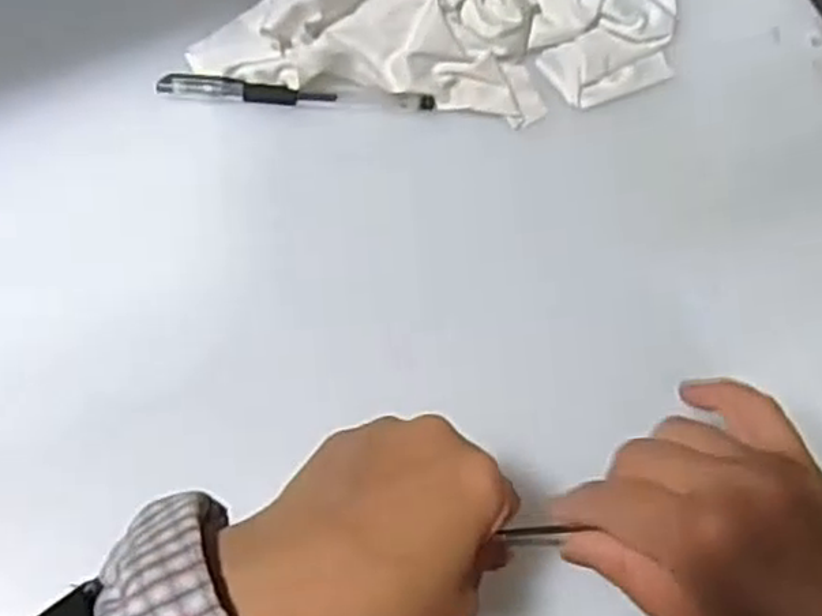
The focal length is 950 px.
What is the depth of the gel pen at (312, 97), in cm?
51.8
